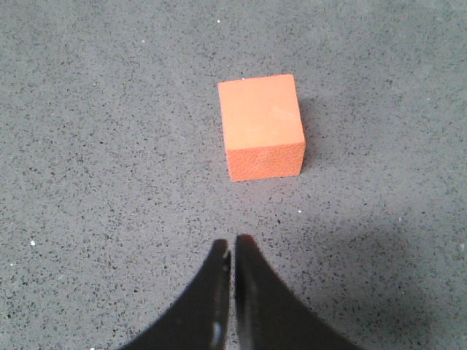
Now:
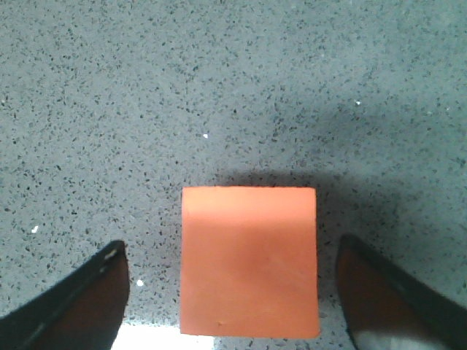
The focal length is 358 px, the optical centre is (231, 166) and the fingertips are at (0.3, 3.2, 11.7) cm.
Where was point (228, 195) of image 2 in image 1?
[244, 82]
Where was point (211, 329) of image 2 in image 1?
[244, 145]
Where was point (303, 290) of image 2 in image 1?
[292, 120]
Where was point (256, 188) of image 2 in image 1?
[260, 77]
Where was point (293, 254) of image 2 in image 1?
[284, 105]
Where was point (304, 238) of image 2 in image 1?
[290, 96]
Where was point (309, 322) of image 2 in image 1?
[298, 134]
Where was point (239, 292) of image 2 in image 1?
[257, 126]
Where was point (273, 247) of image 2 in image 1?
[272, 103]
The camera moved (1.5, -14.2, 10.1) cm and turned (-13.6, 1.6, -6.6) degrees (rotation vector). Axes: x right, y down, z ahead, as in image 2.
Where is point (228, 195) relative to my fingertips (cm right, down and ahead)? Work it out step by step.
In image 1: (244, 82)
Lens distortion: small
Corrected for the turn = (244, 82) rotated by (13.6, -1.6, 6.6) degrees = (250, -13)
Shift in y = -13 - 195 = -208 px
Pixels from centre = -13 - 166 = -179 px
Depth = (focal length · move down - pixels from centre · move ahead) / shift = (358 · (-14.2) - (-179) · 10.1) / (-208) = (-5083.6 - (-1807.9)) / (-208) = -3275.7 / (-208) = 15.7 cm
Right of the camera = (x - centre x) · depth / focal length = (228 - 231) · 15.7 / 358 = -0.1 cm
Down from the camera = (y - centre y) · depth / focal length = (195 - 166) · 15.7 / 358 = 1.3 cm
Offset = (right, down, depth) - fingertips = (-0.1, 1.3, 15.7) - (0.3, 3.2, 11.7) = (-0.4, -1.9, 4.0) cm
Between the fingers? no
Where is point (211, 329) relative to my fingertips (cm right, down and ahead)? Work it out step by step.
In image 1: (244, 145)
Lens distortion: small
Corrected for the turn = (244, 145) rotated by (13.6, -1.6, 6.6) degrees = (242, 58)
Shift in y = 58 - 329 = -271 px
Pixels from centre = 58 - 166 = -108 px
Depth = (focal length · move down - pixels from centre · move ahead) / shift = (358 · (-14.2) - (-108) · 10.1) / (-271) = (-5083.6 - (-1090.8)) / (-271) = -3992.8 / (-271) = 14.7 cm
Right of the camera = (x - centre x) · depth / focal length = (211 - 231) · 14.7 / 358 = -0.8 cm
Down from the camera = (y - centre y) · depth / focal length = (329 - 166) · 14.7 / 358 = 6.7 cm
Offset = (right, down, depth) - fingertips = (-0.8, 6.7, 14.7) - (0.3, 3.2, 11.7) = (-1.1, 3.5, 3.0) cm
Between the fingers? no
